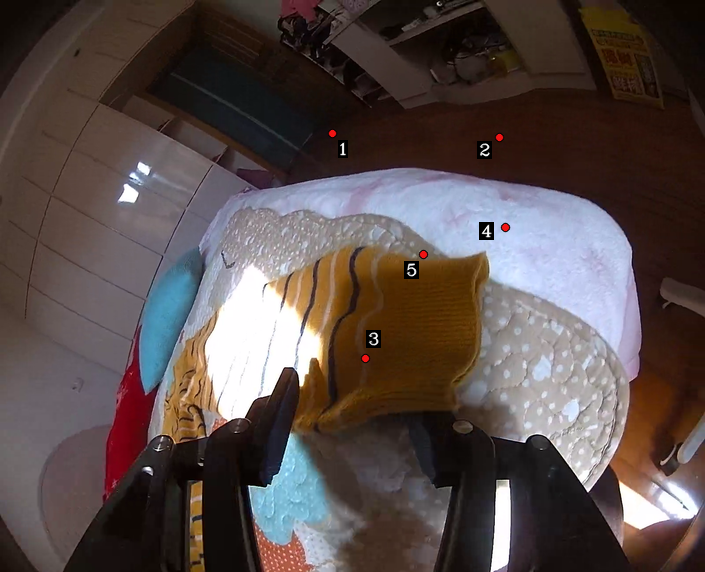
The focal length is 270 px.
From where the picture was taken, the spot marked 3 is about 12.1 cm away.
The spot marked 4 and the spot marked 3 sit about 10.4 cm from each other.
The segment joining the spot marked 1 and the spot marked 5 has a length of 266.4 cm.
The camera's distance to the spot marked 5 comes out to 14.0 cm.
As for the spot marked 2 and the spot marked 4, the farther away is the spot marked 2.
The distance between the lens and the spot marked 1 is 224.7 cm.
